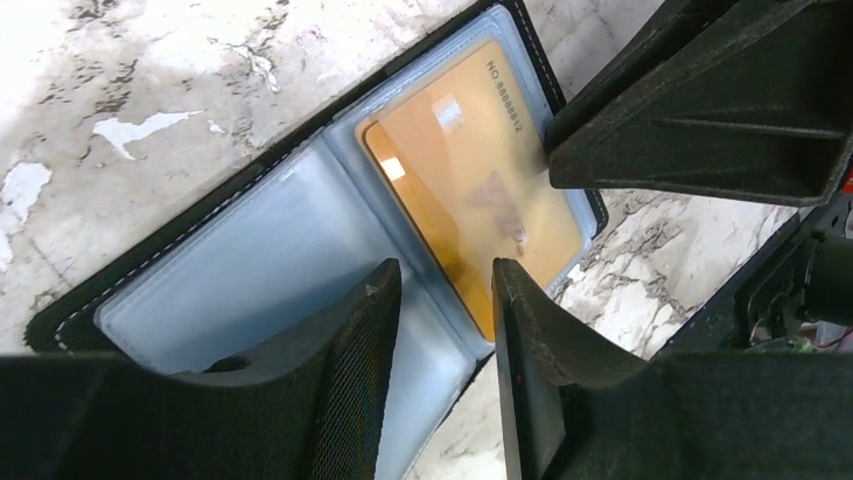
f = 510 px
The gold credit card sits, compared with the card holder at (267, 249), to the right in the photo.
Sliding the gold credit card over to the card holder at (267, 249) would move it in the image in this vertical direction: down.
